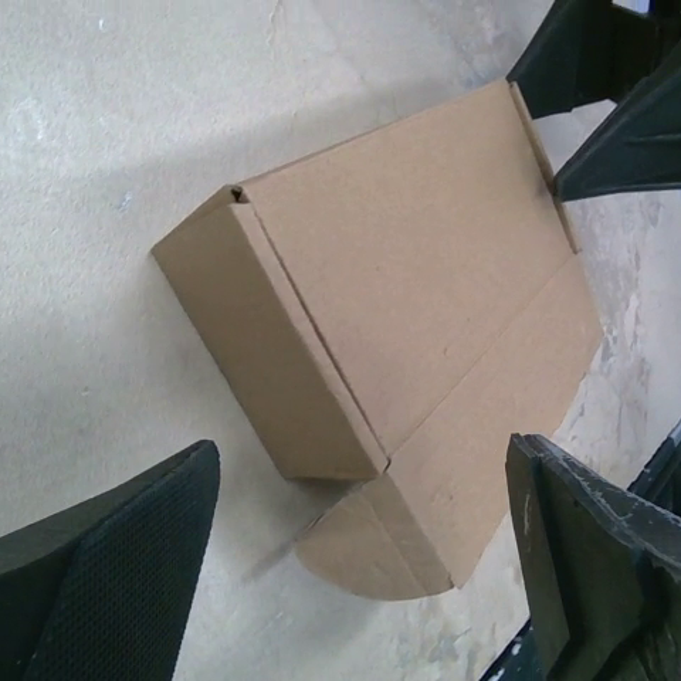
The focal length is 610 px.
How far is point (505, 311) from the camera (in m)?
0.250
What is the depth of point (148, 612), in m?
0.101
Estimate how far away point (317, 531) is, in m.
0.206
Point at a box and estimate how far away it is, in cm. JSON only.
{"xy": [375, 270], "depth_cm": 19.7}
